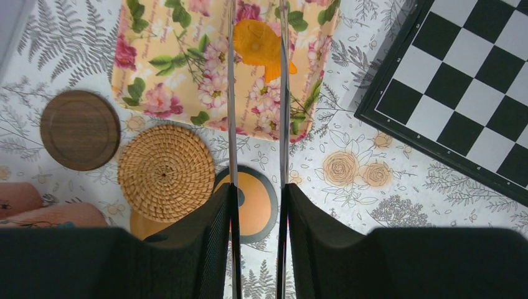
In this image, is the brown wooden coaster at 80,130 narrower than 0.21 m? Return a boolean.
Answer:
True
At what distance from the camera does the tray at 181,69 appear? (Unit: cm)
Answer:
I'd estimate 28.5 cm.
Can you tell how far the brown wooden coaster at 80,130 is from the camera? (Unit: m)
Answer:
Somewhere near 0.294 m.
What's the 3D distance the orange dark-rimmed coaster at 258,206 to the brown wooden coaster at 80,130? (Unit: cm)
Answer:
It comes to 21.5 cm.
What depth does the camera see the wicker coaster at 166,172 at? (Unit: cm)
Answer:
29.2 cm, roughly.
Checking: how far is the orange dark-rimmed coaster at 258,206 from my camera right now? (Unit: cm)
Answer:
30.5 cm or so.
